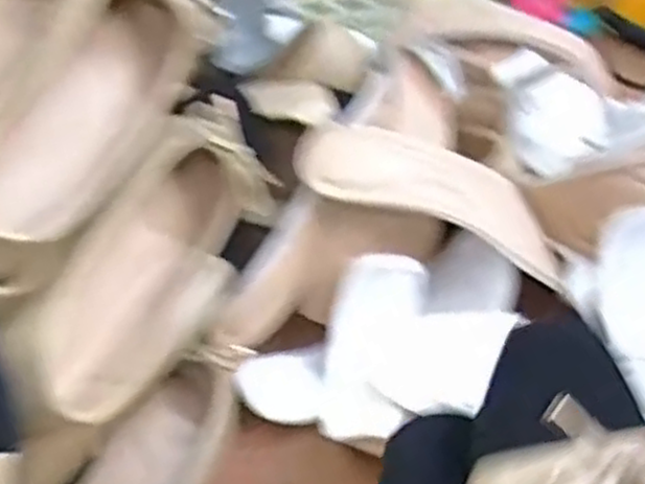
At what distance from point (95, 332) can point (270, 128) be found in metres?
0.194

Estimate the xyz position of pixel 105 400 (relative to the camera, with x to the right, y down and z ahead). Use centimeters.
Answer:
(-10.7, 7.9, 41.4)

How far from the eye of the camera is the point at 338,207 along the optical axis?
527 mm

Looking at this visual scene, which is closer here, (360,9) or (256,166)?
(256,166)

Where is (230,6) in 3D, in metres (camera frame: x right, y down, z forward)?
(-0.072, -0.187, 0.662)

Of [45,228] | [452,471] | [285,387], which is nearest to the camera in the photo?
[452,471]

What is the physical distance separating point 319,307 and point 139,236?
0.150 meters

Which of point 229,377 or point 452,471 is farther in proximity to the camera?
point 229,377

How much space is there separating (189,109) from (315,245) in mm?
124

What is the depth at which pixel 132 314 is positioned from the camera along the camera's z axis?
1.472 feet

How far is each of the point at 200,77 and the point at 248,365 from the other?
24.1cm

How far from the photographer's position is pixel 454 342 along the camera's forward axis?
553 mm

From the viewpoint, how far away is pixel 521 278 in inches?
21.27

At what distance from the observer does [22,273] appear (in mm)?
393

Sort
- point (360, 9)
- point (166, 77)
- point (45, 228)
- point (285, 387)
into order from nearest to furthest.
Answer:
point (45, 228)
point (166, 77)
point (285, 387)
point (360, 9)

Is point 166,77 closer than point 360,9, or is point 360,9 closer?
point 166,77

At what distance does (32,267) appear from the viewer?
0.397 meters

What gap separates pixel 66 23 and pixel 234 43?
218 mm

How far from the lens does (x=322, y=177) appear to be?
1.682 ft

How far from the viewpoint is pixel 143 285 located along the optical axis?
459mm

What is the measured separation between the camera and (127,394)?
1.395 ft

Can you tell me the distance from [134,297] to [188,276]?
0.155ft

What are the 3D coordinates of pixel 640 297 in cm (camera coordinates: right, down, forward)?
(21.3, 3.7, 52.9)
